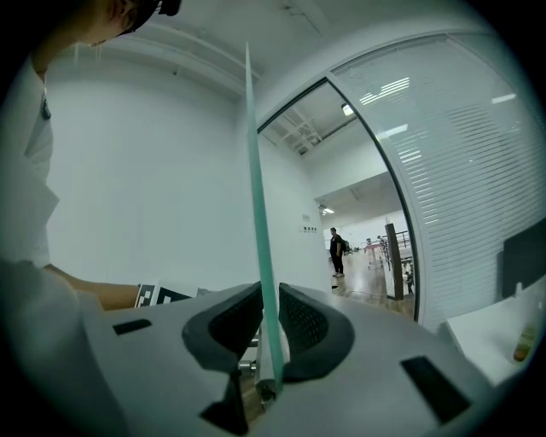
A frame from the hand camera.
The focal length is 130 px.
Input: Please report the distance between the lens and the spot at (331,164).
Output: 243.6 cm
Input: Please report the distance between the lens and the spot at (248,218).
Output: 106.5 cm
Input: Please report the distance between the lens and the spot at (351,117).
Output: 207.9 cm
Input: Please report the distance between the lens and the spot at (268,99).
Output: 105.8 cm
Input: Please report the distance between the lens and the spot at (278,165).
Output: 192.0 cm
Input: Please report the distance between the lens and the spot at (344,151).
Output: 226.6 cm
